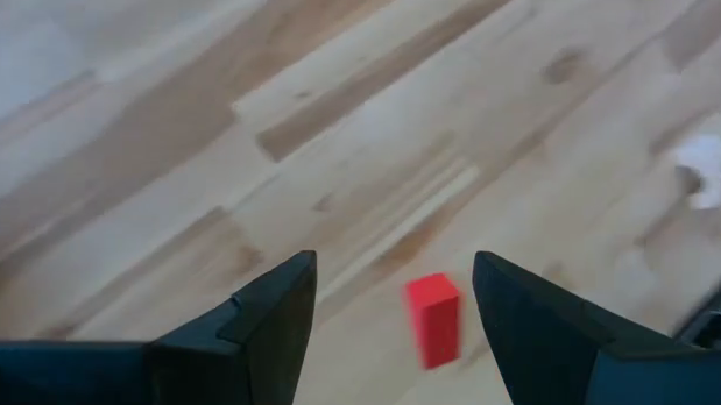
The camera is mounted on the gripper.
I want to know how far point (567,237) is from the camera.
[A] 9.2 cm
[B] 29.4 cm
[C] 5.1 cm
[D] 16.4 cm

B

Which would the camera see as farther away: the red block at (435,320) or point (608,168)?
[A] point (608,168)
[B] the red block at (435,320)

A

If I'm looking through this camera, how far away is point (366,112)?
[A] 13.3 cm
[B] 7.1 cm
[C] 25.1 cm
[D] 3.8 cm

C

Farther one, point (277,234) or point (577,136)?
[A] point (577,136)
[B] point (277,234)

A

